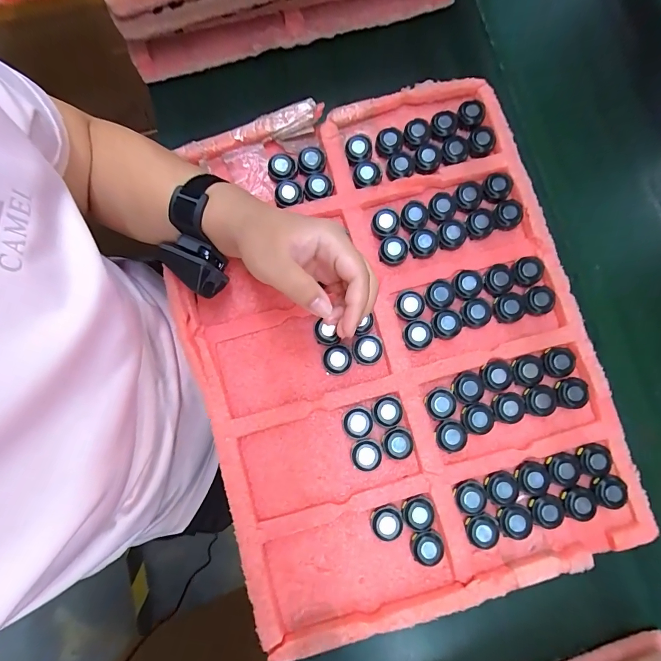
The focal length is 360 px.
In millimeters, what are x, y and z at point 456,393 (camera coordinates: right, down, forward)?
(124, 63, 344)

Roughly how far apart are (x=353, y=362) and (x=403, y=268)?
0.368 ft

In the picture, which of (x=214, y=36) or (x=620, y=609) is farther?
(x=214, y=36)

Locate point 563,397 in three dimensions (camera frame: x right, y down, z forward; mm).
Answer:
(227, 67, 340)

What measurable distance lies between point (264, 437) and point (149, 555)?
0.964 m

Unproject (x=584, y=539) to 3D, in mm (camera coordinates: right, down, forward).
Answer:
(238, 196, 316)

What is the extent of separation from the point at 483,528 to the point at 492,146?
0.389m

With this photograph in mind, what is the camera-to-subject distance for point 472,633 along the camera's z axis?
33.0 cm

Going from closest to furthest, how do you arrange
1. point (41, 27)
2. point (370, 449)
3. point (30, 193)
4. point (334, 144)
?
point (30, 193) → point (370, 449) → point (334, 144) → point (41, 27)

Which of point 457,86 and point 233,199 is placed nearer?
point 233,199

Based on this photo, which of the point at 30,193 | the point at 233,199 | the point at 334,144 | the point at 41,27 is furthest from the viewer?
the point at 41,27

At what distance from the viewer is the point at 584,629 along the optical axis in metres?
0.314

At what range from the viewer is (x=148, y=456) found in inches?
12.63

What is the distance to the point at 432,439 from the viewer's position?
0.334m

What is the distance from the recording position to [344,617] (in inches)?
11.91

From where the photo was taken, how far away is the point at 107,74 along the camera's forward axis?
59.9 centimetres

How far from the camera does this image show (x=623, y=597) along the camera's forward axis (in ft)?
1.051

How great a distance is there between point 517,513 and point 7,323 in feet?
1.342

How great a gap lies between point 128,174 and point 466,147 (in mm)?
338

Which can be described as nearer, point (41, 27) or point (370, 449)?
point (370, 449)

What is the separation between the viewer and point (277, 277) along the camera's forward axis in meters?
0.246

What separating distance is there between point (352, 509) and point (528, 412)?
194 millimetres

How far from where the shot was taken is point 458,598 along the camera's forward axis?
0.298 meters
